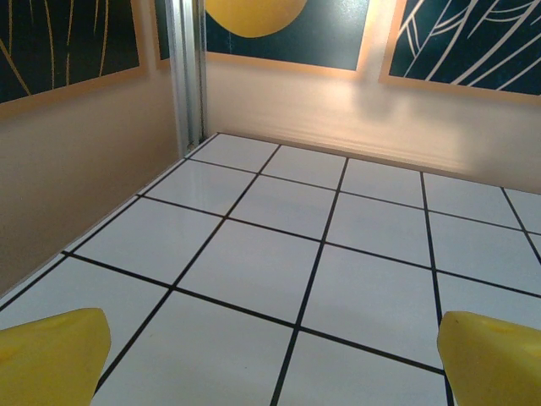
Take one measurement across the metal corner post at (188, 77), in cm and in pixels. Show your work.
True size ~ 5.1 cm
Endpoints: (172, 79), (206, 75)
Size in pixels = sqrt((206 - 172)**2 + (79 - 75)**2) = 34 px
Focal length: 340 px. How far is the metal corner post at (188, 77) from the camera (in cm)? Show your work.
Depth = focal length * true size / size in pixels = 340 * 5.1 / 34 = 51.0 cm
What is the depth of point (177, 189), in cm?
37.5
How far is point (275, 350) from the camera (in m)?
0.218
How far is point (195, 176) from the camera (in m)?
0.404
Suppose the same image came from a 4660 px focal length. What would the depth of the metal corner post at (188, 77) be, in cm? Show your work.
Depth = focal length * true size / size in pixels = 4660 * 5.1 / 34 = 699.0 cm
